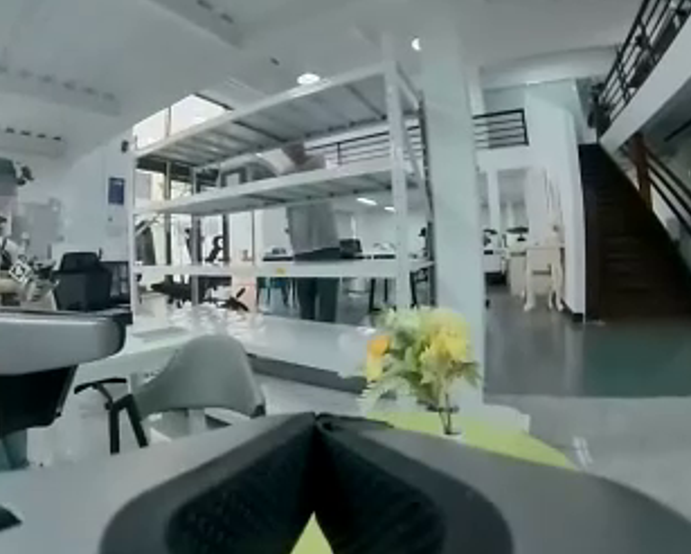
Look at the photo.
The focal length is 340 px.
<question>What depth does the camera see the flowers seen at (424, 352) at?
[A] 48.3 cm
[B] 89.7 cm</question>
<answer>A</answer>
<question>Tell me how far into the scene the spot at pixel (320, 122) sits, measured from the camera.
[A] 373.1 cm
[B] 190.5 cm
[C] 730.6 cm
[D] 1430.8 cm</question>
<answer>B</answer>
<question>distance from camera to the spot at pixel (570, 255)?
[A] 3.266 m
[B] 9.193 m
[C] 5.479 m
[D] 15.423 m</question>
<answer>A</answer>
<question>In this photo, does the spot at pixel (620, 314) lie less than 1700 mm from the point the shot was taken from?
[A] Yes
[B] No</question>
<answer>B</answer>
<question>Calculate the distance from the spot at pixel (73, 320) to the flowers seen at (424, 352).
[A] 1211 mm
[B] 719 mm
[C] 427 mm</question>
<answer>C</answer>
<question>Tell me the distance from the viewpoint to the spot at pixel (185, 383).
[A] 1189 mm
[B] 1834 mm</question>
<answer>A</answer>
